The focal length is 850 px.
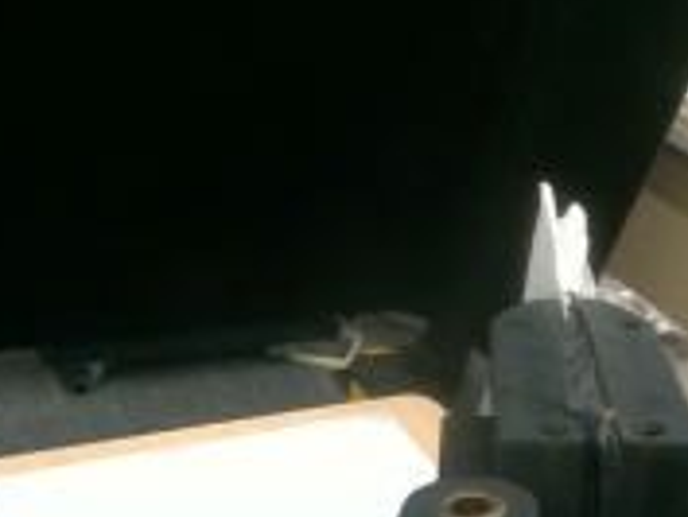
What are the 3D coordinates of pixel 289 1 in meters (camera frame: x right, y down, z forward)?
(-0.075, -0.389, 1.343)

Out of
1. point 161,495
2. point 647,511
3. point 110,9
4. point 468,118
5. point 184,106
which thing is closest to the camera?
point 647,511

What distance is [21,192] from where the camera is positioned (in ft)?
4.33

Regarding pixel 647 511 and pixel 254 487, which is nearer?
pixel 647 511

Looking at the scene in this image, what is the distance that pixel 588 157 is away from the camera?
4.937 ft

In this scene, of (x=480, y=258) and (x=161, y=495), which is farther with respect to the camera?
(x=480, y=258)

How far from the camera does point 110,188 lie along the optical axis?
138.1cm

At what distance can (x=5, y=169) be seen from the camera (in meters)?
1.29

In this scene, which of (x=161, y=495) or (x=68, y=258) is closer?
(x=161, y=495)

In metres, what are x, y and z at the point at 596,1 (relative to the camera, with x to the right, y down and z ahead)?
(0.425, -0.430, 1.392)

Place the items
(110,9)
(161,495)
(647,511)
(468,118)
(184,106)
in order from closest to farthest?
(647,511) < (161,495) < (110,9) < (184,106) < (468,118)

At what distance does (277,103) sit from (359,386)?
685mm

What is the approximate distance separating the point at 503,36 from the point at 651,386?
59.88 inches

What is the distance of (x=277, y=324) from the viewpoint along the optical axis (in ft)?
5.55

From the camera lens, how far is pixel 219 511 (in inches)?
20.90

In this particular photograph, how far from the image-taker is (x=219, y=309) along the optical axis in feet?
5.29

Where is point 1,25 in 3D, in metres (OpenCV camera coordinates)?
(-0.430, -0.297, 1.191)

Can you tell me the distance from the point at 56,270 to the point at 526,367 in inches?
55.39

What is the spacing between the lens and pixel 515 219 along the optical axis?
157.4 cm

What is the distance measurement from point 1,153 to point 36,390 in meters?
0.49

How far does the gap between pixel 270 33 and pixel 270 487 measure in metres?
0.94

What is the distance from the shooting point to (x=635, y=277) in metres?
1.85

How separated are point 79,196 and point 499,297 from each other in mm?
758
